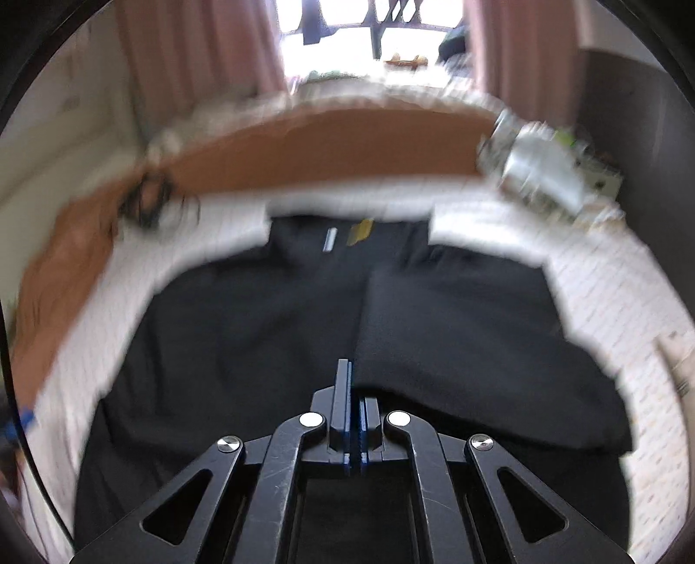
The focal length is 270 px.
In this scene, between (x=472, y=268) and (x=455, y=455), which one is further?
(x=472, y=268)

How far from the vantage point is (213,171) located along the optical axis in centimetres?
49.4

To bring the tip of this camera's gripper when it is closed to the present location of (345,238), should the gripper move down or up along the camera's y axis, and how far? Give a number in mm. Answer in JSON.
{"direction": "up", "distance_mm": 118}

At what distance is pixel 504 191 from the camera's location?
0.419 metres

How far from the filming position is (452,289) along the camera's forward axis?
26.0cm

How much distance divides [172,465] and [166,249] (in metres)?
0.425

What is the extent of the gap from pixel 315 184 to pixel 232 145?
8.81 inches

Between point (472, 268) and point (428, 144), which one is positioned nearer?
point (472, 268)

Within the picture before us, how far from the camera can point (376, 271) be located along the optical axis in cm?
28.9

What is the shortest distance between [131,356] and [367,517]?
31.5 centimetres

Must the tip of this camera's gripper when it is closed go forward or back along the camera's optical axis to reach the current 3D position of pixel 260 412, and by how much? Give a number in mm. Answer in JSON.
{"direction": "forward", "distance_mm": 78}

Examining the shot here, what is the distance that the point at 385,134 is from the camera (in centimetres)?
49.2

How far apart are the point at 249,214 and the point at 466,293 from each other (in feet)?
1.330

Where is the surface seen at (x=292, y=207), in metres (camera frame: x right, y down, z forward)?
(-0.105, -0.166, 0.462)

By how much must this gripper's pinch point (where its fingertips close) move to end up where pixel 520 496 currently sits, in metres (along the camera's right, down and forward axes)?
(0.042, 0.014, -0.086)

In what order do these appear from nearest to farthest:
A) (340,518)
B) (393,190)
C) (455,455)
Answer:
(455,455), (340,518), (393,190)

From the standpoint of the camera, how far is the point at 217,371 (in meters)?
0.237

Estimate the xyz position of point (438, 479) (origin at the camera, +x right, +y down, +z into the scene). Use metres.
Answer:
(0.021, 0.043, 0.050)

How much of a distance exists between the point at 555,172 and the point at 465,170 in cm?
22.1

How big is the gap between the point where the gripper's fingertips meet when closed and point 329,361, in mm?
107

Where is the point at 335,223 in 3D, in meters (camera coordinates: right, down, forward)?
(-0.022, -0.113, 0.389)

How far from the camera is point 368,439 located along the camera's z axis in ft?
0.236

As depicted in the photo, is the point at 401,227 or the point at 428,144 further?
the point at 428,144

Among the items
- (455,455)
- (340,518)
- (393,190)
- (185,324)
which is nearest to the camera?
(455,455)

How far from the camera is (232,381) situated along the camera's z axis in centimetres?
22.9

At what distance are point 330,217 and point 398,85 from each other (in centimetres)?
49.1

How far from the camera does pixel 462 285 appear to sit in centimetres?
26.4
